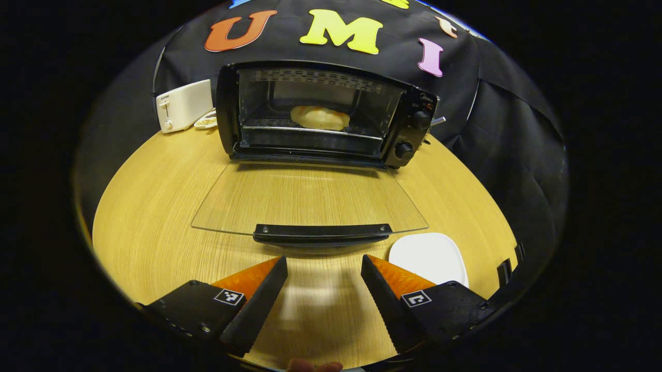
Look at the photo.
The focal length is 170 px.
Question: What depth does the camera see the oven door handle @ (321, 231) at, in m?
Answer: approximately 0.150m

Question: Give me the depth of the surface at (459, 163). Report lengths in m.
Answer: approximately 0.403m

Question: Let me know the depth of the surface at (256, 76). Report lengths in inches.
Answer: approximately 6.0in

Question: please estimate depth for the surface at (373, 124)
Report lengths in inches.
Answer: approximately 10.0in

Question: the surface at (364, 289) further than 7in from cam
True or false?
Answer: false

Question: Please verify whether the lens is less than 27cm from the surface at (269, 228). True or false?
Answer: true

